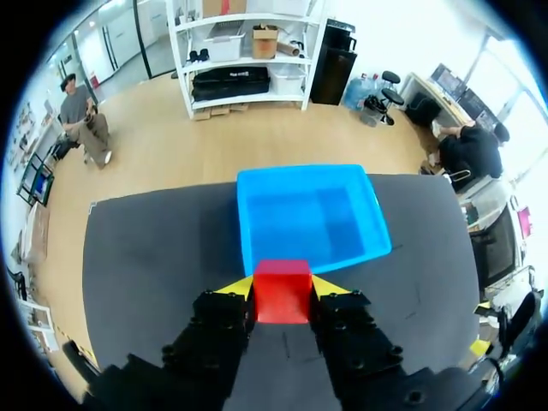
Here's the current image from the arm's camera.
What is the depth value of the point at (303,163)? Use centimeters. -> approx. 130.7 cm
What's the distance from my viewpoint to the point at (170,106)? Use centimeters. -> approx. 150.6 cm
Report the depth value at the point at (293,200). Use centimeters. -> approx. 33.6 cm
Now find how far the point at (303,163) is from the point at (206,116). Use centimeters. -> approx. 100.7 cm
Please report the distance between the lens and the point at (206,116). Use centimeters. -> approx. 140.3 cm
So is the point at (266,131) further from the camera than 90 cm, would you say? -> yes
